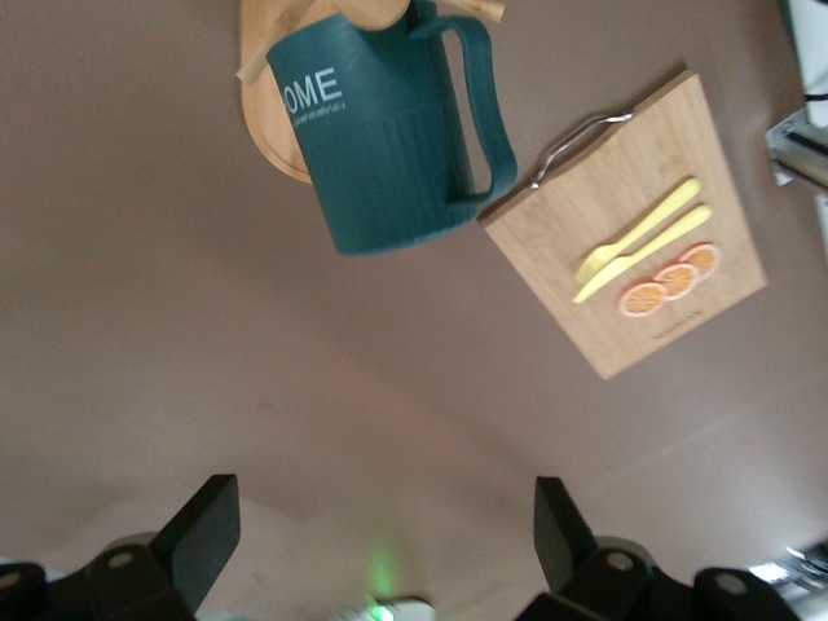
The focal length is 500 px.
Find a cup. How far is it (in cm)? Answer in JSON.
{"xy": [369, 100], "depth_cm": 19.7}
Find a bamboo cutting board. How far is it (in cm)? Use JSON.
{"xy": [590, 201], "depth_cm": 52.1}
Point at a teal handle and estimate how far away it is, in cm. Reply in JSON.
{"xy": [475, 42], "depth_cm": 18.7}
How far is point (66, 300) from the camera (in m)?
0.508
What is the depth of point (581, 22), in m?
0.428
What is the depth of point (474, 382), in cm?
68.5
